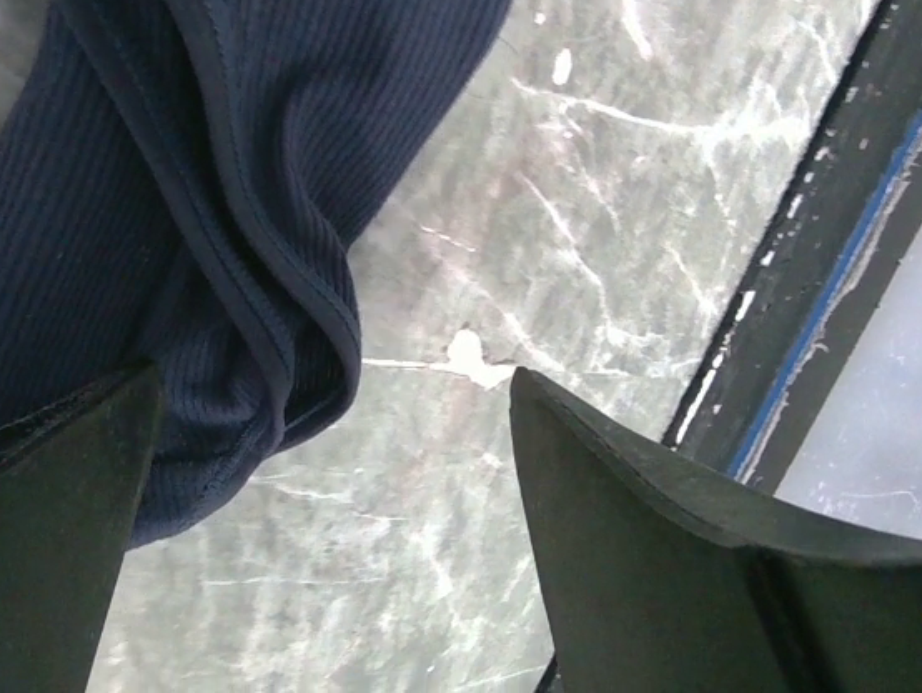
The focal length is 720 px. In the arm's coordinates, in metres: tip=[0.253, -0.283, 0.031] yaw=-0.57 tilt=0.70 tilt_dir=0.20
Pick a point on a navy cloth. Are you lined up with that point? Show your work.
Navy cloth: pixel (275, 22)
Spot straight below the gripper: (298, 352)
Offset right in the picture ≈ -0.002 m
Offset up in the picture ≈ 0.069 m
Picture right, in the arm's axes = (cos(yaw), sin(yaw)) = (cos(-0.57), sin(-0.57)) = (0.842, -0.540)
Picture up, in the arm's axes = (-sin(yaw), cos(yaw)) = (0.540, 0.842)
Move = offset right × picture right + offset up × picture up = -0.002 × (0.842, -0.540) + 0.069 × (0.540, 0.842) = (0.036, 0.059) m
New position = tip + move = (0.253, -0.283) + (0.036, 0.059) = (0.289, -0.224) m
Distance to move = √(0.036² + 0.059²) = 0.069 m
Lined up (within 0.02 m)? 0.069 ≥ 0.02, so no
